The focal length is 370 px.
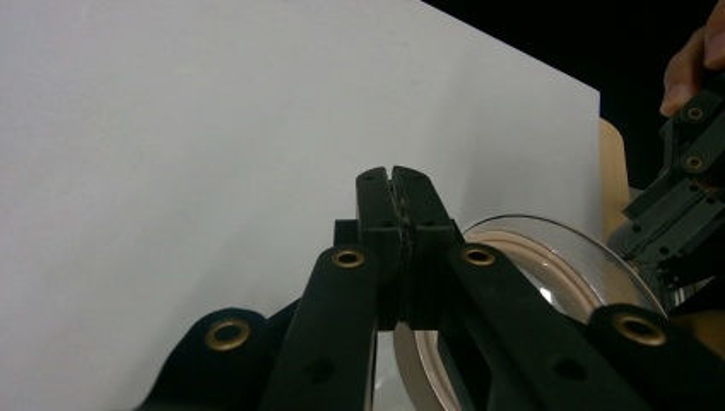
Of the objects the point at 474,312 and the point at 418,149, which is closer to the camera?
the point at 474,312

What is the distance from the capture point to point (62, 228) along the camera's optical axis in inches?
7.20

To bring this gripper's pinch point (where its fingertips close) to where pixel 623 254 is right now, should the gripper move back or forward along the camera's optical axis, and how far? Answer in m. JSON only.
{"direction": "forward", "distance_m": 0.048}

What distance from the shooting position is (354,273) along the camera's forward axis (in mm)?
72

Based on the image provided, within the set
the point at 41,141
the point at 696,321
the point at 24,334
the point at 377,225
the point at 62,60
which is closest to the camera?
the point at 377,225

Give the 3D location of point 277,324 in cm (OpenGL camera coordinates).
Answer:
(-1.4, -2.0, -6.3)

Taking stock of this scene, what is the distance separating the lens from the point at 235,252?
0.203 m

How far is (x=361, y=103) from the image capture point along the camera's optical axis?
11.99 inches

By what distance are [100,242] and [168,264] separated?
35 mm

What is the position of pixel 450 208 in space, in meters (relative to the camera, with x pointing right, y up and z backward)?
(0.064, -0.002, -0.270)

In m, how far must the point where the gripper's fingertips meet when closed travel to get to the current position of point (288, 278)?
0.116

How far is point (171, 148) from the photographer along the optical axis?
227 mm

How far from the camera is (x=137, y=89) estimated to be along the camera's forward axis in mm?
243

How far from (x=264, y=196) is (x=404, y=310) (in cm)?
16.0

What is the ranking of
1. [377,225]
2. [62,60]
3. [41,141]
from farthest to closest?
[62,60] → [41,141] → [377,225]

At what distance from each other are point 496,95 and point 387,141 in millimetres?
155

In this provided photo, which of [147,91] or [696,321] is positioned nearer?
[147,91]

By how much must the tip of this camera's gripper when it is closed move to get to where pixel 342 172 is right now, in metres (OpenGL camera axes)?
(-0.019, 0.019, -0.150)

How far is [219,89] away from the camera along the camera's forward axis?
0.266 meters

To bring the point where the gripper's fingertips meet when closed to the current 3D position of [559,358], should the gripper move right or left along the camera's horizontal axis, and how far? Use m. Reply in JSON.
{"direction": "right", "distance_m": 0.022}

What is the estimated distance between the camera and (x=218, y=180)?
0.225 metres

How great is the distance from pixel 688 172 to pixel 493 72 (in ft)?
0.901

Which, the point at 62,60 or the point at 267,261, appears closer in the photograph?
the point at 267,261

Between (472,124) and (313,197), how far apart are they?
6.87 inches

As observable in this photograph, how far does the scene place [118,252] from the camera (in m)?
0.185

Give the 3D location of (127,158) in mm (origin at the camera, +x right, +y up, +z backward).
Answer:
(-137, 28, -214)

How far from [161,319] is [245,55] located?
0.690 ft
